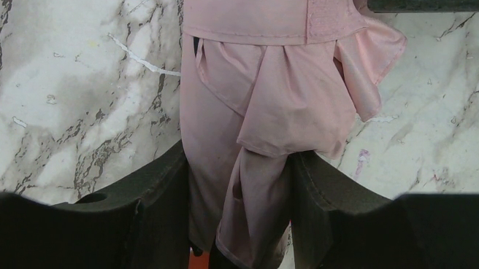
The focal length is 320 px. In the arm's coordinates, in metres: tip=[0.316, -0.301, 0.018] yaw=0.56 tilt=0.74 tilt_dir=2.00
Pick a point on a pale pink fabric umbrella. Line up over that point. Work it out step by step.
Pale pink fabric umbrella: pixel (288, 57)
Spot straight below the gripper: (242, 137)
Gap right in the image ≈ 0.010 m
Gap up in the image ≈ 0.039 m
Image right, in the arm's axes = (cos(yaw), sin(yaw)) = (cos(0.56), sin(0.56)) = (0.847, 0.531)
Image up, in the arm's axes = (-sin(yaw), cos(yaw)) = (-0.531, 0.847)
Move = gap right × image right + gap up × image up = 0.010 × (0.847, 0.531) + 0.039 × (-0.531, 0.847) = (-0.012, 0.038) m
Target = tip + move = (0.316, -0.301) + (-0.012, 0.038) = (0.304, -0.263) m
Length of the move = √((-0.012)² + 0.038²) = 0.040 m
Lined up to begin with (within 0.02 m)? 0.040 ≥ 0.02, so no
